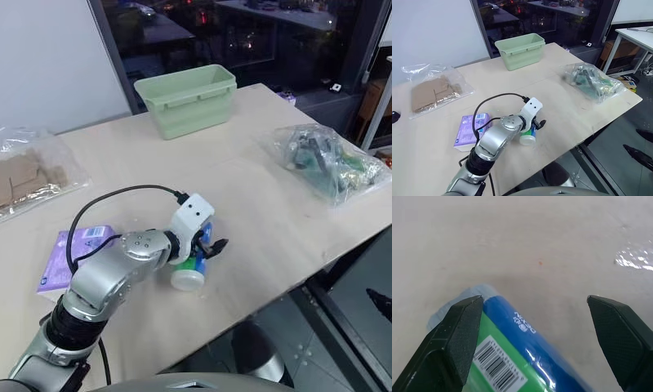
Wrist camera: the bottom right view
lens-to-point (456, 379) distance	6.5cm
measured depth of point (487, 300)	10.7cm
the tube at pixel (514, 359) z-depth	8.7cm
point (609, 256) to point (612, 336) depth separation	6.4cm
